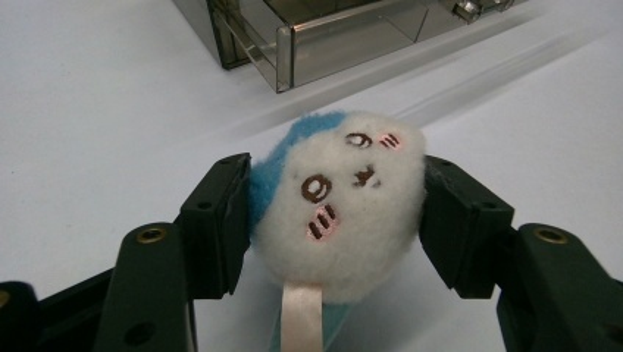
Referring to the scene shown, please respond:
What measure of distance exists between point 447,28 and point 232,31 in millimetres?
111

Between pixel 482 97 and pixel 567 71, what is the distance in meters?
0.07

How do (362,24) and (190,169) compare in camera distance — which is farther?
(190,169)

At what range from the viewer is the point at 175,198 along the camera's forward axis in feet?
0.46

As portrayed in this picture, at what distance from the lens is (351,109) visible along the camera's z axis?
178mm

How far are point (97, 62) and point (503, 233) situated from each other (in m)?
0.23

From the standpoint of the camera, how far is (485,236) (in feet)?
0.23

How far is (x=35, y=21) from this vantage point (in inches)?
8.71

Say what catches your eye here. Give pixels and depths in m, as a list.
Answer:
- small round plush toy [341, 200]: 0.074 m

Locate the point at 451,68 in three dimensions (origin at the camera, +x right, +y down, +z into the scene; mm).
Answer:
(89, -69, 203)

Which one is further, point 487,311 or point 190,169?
point 190,169

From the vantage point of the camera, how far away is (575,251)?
6.2cm

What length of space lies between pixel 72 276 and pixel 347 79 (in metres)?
0.17

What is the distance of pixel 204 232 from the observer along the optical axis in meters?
0.07

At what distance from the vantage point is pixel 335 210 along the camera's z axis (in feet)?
0.24

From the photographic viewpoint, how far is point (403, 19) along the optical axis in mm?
141

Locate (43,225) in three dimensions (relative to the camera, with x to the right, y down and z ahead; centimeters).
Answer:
(-11.2, 2.0, 13.2)

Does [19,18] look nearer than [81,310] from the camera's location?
No
